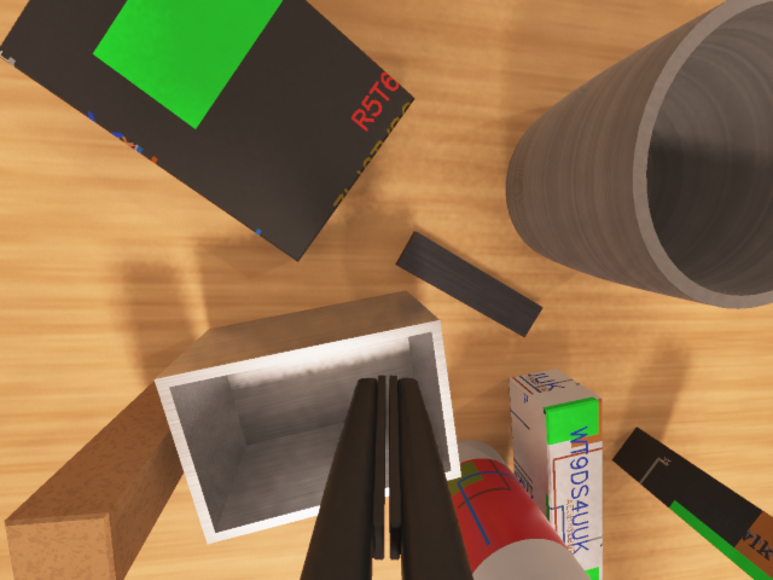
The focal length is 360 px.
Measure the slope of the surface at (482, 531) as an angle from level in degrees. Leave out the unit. 90
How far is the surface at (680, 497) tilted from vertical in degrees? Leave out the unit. 0
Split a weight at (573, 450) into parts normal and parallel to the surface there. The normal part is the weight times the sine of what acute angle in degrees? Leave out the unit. 90
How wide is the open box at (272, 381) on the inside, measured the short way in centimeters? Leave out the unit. 5.3
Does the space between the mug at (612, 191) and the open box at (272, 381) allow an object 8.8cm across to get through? no
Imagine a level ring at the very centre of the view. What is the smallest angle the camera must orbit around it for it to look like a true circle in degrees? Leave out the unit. 14
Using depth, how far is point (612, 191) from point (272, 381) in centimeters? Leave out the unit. 14.6
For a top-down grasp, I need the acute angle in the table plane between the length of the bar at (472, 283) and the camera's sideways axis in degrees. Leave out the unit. 30
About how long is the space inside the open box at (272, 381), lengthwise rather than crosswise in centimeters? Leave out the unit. 8.2
